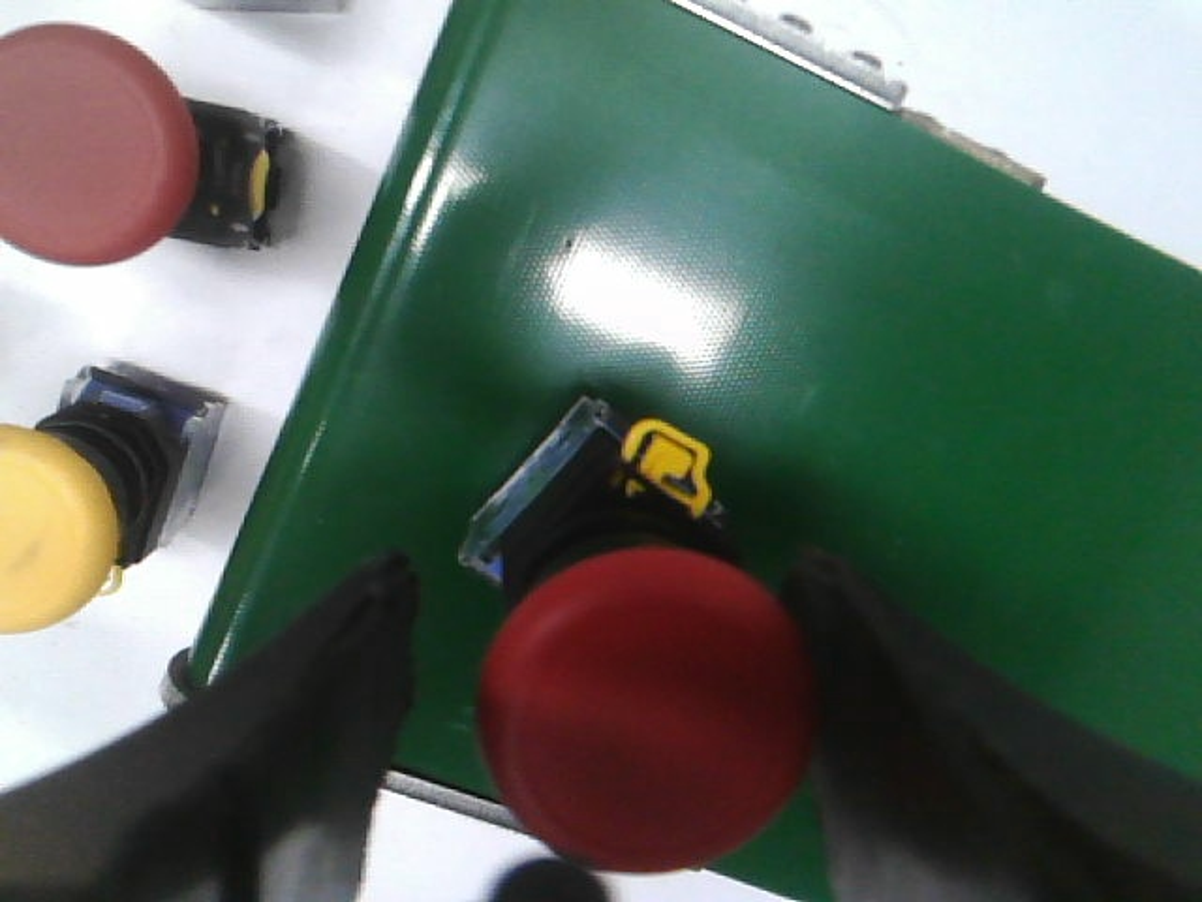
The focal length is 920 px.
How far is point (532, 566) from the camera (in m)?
0.136
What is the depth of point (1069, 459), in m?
0.181
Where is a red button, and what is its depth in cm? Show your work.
Location: (648, 684)
Edges: (482, 730), (812, 689)
Apparent size = √((812 − 482)² + (730 − 689)²) = 333 px
Actual size ≈ 3.9 cm
Depth = focal length × actual size / apparent size = 920 × 3.9 / 333 = 10.8 cm
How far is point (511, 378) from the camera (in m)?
0.167
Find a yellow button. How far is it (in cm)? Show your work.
Location: (61, 530)
Edges: (60, 440), (60, 619)
Apparent size = 619 − 440 = 179 px
Actual size ≈ 3.2 cm
Depth = focal length × actual size / apparent size = 920 × 3.2 / 179 = 16.4 cm
